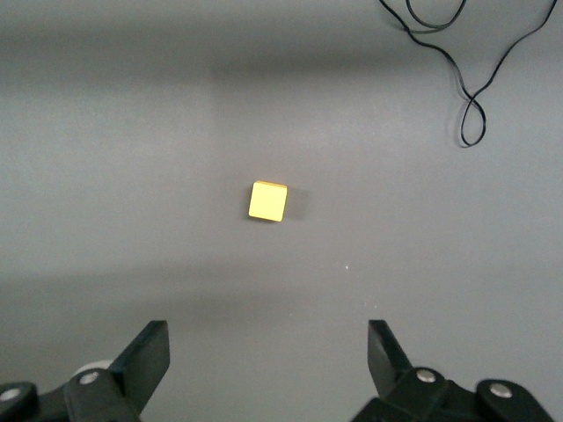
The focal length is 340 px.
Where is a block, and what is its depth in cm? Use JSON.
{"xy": [268, 195], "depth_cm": 50.3}
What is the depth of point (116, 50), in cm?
51.8
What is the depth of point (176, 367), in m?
0.59
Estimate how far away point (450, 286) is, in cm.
57.4
